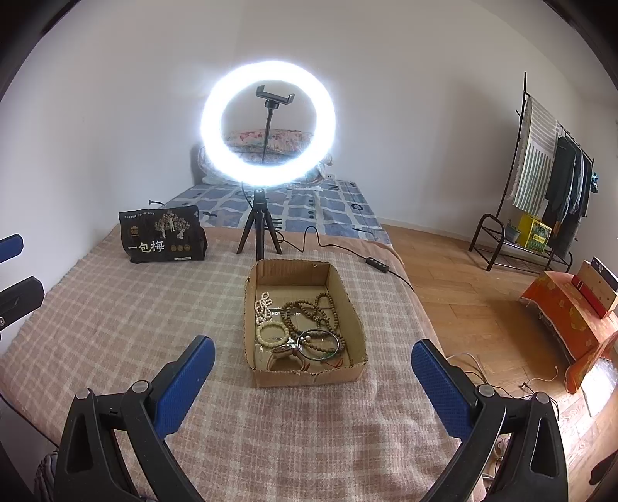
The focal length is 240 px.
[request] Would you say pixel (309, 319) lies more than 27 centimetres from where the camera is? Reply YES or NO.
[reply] YES
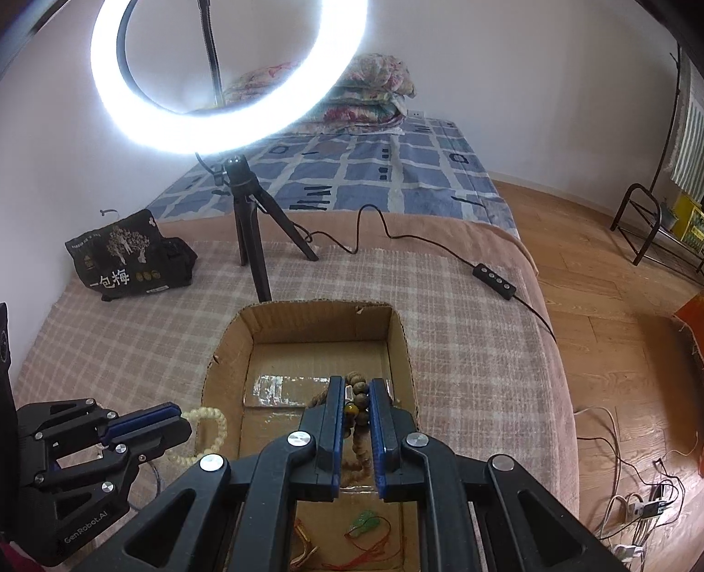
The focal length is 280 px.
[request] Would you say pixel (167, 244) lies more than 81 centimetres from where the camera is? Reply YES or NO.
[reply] NO
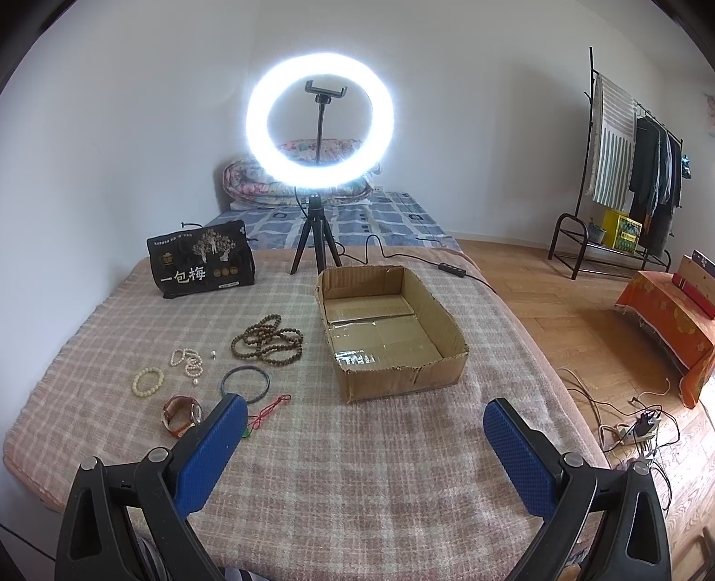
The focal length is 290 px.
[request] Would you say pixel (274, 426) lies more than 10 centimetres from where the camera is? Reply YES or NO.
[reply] YES
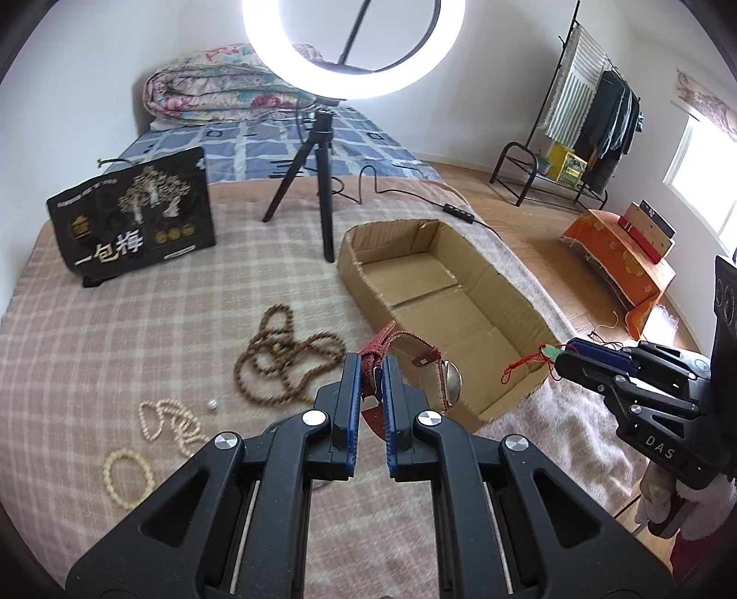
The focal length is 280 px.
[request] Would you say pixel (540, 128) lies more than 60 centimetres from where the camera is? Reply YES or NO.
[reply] YES
